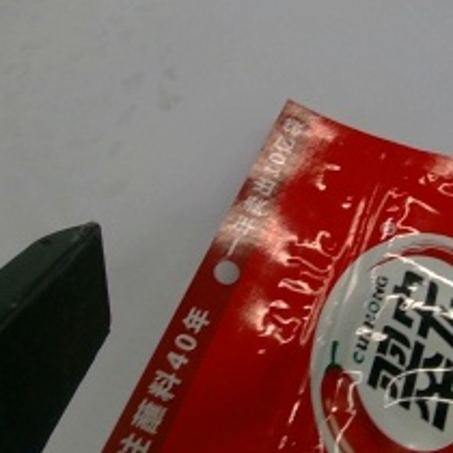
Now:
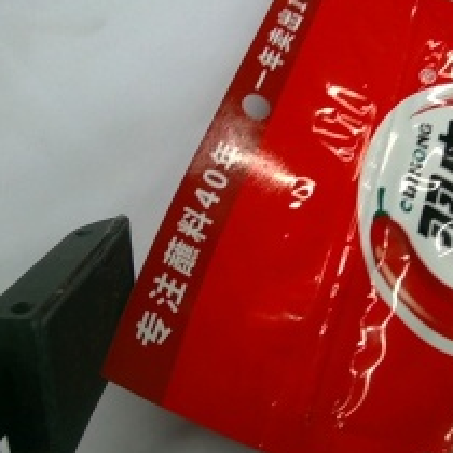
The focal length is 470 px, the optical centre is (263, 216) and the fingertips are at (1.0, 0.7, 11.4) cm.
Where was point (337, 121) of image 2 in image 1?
[299, 279]
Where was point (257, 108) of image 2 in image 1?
[227, 274]
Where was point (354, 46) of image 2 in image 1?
[321, 204]
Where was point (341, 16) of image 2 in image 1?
[311, 176]
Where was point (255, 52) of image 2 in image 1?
[230, 222]
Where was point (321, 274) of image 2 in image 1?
[273, 427]
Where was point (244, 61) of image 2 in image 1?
[220, 231]
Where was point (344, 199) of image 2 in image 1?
[298, 355]
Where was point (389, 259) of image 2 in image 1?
[336, 412]
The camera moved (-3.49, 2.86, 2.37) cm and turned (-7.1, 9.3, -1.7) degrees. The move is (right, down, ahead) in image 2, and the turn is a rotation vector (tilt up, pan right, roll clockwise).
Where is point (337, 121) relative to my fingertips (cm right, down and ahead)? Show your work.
In image 1: (299, 279)
Lens distortion: small
Corrected for the turn = (299, 279) rotated by (7.1, -9.3, 1.7) degrees = (221, 220)
Parallax in x = 221 - 337 = -116 px
Pixels from centre = 221 - 263 = -42 px
Depth = (focal length * move right - pixels from centre * move ahead) / parallax = (470 * (-3.49) - (-42) * 2.37) / (-116) = (-1640.3 - (-99.54)) / (-116) = -1540.76 / (-116) = 13.3 cm
Right of the camera = (x - centre x) * depth / focal length = (337 - 263) * 13.3 / 470 = 2.1 cm
Down from the camera = (y - centre y) * depth / focal length = (121 - 216) * 13.3 / 470 = -2.7 cm
From the fingertips = (right, down, depth) - fingertips = (2.1, -2.7, 13.3) - (1.0, 0.7, 11.4) = (1.1, -3.4, 1.9) cm
Between the fingers? no
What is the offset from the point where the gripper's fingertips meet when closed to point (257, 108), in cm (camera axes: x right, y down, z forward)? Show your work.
In image 1: (227, 274)
Lens distortion: small
Corrected for the turn = (227, 274) rotated by (7.1, -9.3, 1.7) degrees = (148, 214)
Parallax in x = 148 - 257 = -109 px
Pixels from centre = 148 - 263 = -115 px
Depth = (focal length * move right - pixels from centre * move ahead) / parallax = (470 * (-3.49) - (-115) * 2.37) / (-109) = (-1640.3 - (-272.55)) / (-109) = -1367.75 / (-109) = 12.5 cm
Right of the camera = (x - centre x) * depth / focal length = (257 - 263) * 12.5 / 470 = -0.2 cm
Down from the camera = (y - centre y) * depth / focal length = (108 - 216) * 12.5 / 470 = -2.9 cm
From the fingertips = (right, down, depth) - fingertips = (-0.2, -2.9, 12.5) - (1.0, 0.7, 11.4) = (-1.2, -3.6, 1.1) cm
Between the fingers? no
